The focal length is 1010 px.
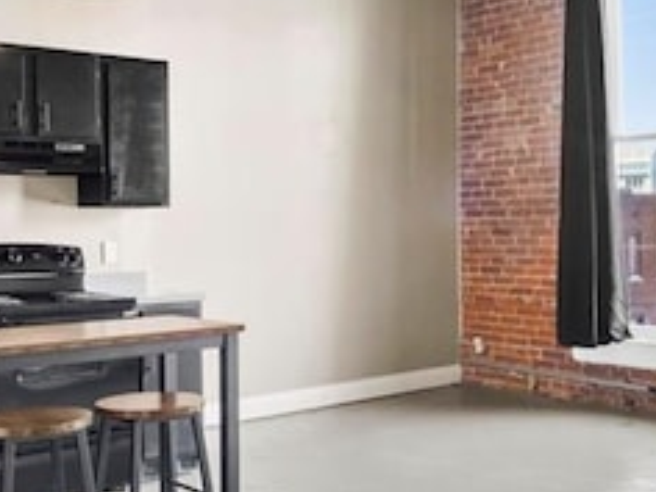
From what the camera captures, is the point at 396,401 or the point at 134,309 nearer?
the point at 134,309

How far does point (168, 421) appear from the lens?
3.48m

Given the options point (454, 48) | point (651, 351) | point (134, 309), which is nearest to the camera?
point (134, 309)

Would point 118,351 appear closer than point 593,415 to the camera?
Yes

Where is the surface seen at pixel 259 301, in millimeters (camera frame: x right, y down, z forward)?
(-460, 378, 6811)

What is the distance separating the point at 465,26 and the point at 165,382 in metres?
4.91

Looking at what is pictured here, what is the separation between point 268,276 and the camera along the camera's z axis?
686 cm

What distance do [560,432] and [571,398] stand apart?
1035 mm

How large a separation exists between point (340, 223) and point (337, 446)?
194 cm

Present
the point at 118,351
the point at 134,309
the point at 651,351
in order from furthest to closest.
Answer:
the point at 651,351 → the point at 134,309 → the point at 118,351

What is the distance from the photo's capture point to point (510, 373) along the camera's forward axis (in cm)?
761

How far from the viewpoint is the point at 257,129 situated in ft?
22.4

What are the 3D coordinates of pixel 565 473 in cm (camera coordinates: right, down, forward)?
(123, 118, 516)

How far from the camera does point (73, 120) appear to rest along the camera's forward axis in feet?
17.2

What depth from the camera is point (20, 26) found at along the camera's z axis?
5.32 metres

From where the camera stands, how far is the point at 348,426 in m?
6.38

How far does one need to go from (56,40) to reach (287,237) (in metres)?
2.20

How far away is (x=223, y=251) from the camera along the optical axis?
6638 millimetres

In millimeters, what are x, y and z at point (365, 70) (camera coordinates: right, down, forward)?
(276, -1283, 7428)

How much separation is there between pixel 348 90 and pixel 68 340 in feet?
14.8

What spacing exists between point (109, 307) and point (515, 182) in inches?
144

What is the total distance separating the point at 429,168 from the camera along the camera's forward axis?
7.83 m

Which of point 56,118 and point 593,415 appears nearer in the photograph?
point 56,118
